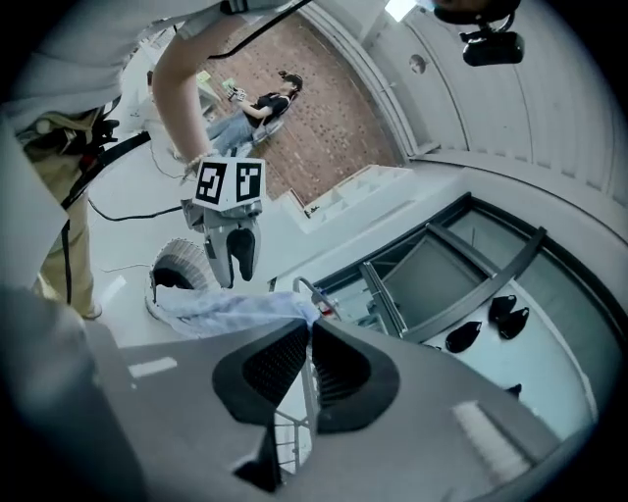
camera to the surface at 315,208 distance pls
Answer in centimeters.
190.7 cm
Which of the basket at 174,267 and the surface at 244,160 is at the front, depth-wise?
The surface at 244,160
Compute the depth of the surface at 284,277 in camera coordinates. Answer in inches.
64.8 in
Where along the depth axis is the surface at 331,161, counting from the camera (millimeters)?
2035 mm
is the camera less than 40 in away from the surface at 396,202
Nope
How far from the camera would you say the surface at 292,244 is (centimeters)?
141.9 cm
